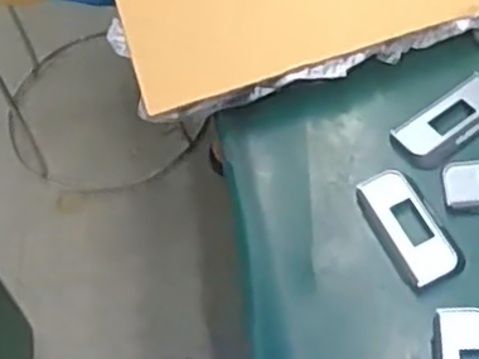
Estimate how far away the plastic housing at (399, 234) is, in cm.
46.3
